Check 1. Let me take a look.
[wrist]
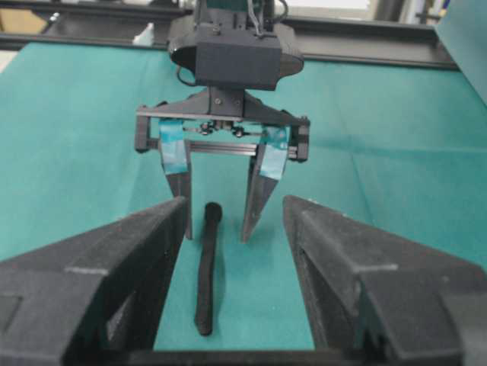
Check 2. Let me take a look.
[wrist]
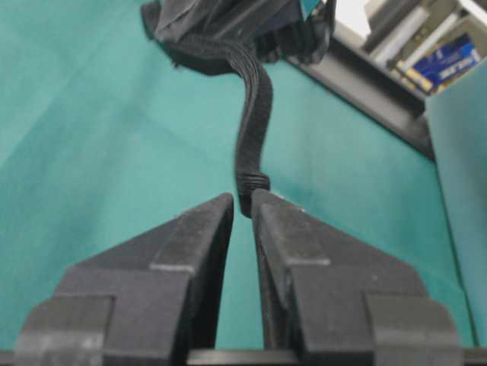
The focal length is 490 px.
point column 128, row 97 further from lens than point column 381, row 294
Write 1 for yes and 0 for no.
1
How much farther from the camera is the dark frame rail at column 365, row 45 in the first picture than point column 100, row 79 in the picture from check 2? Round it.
45 cm
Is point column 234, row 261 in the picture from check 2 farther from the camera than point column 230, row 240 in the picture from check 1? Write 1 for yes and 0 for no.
0
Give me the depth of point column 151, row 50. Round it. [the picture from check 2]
50 cm
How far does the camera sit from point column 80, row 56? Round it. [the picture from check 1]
74 cm
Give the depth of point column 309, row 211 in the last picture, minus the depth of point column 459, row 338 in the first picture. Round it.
41 cm
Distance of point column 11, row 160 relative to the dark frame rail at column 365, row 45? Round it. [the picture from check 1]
62 cm
